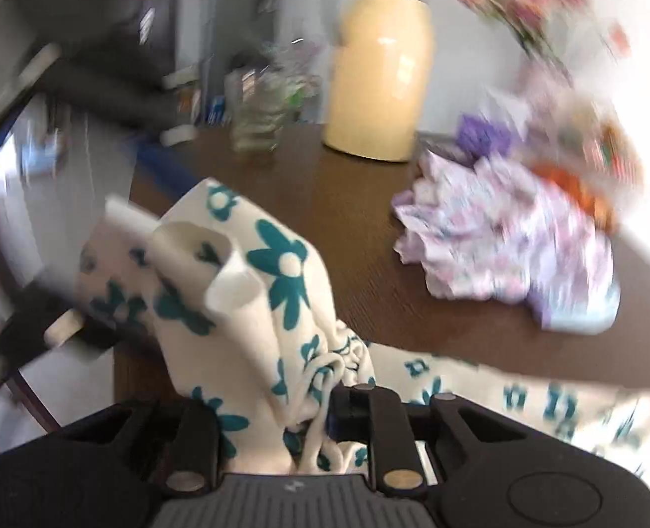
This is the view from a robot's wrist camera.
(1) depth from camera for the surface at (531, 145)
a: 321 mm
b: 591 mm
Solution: b
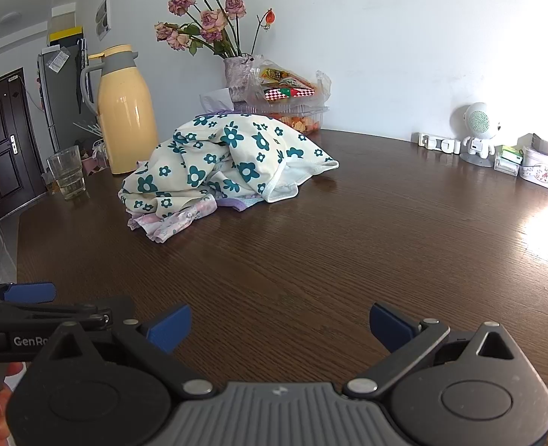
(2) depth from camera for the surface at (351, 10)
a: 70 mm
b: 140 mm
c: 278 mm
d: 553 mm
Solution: d
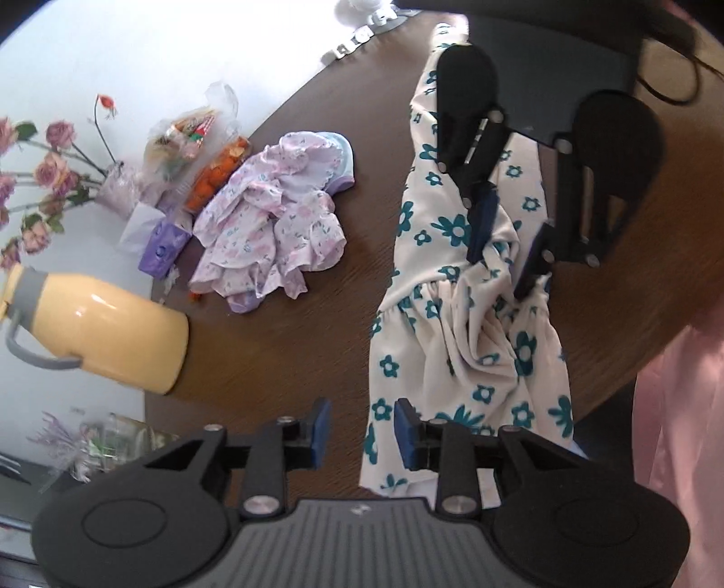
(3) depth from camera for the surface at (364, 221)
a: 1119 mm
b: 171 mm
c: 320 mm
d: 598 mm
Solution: c
